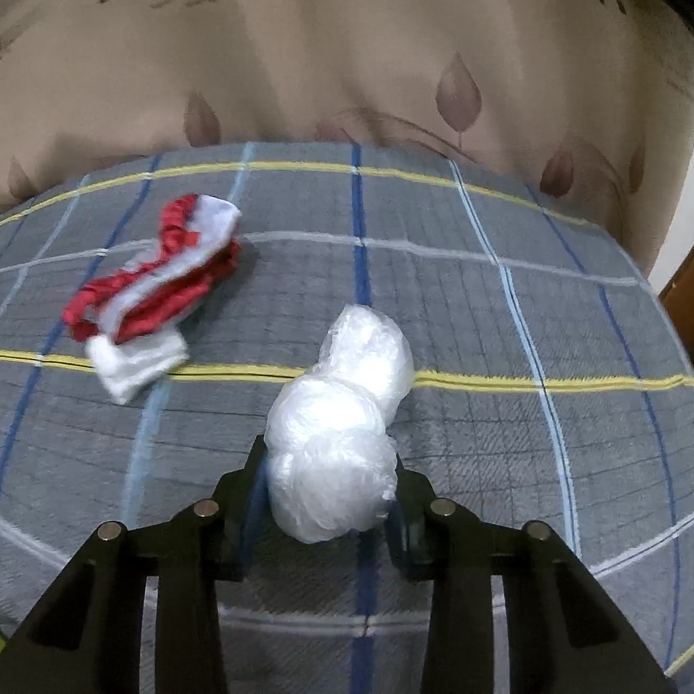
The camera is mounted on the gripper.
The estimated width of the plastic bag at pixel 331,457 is 3.6 centimetres.
